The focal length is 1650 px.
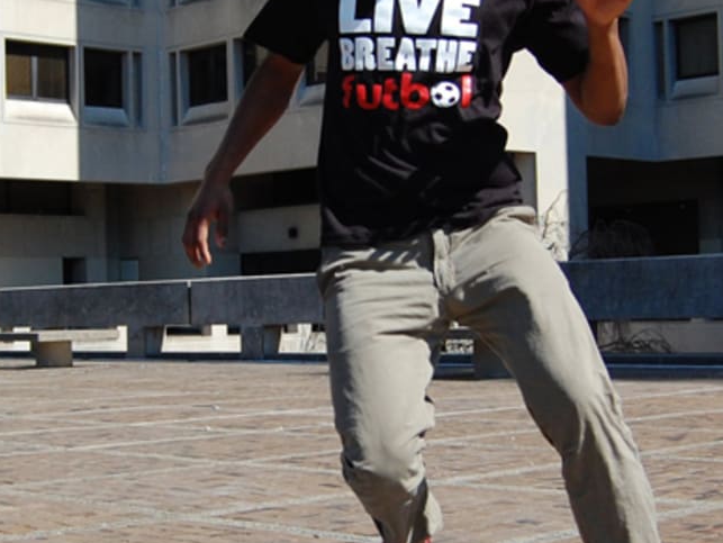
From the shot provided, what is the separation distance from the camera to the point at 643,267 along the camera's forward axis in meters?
17.1

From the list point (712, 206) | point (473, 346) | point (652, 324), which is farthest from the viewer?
point (712, 206)

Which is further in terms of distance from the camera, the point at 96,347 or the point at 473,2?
the point at 96,347

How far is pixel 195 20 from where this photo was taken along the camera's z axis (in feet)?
142

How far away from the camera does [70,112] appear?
42881 millimetres

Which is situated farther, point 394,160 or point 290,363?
point 290,363

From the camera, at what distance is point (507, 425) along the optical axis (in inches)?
405

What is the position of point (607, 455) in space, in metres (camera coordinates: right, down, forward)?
(0.53, 0.40, 3.58)

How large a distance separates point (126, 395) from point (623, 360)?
632cm

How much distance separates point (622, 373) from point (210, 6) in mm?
28349

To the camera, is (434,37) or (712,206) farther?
(712,206)

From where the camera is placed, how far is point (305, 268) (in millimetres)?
42233

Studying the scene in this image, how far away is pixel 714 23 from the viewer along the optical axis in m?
39.0

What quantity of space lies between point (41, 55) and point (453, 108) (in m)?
39.9

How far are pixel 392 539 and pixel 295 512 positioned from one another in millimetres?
2545

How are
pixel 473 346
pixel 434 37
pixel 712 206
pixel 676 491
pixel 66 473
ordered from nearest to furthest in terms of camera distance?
pixel 434 37 < pixel 676 491 < pixel 66 473 < pixel 473 346 < pixel 712 206

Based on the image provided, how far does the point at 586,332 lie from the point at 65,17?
40506mm

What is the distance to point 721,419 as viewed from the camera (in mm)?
10315

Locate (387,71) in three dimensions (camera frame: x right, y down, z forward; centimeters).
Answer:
(6, -46, 377)

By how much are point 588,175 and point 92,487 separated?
126 ft

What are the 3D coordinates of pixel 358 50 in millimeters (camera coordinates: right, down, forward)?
(-8, -511, 3804)

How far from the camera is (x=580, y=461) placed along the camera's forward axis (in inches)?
142

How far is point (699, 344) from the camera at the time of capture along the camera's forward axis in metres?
23.0
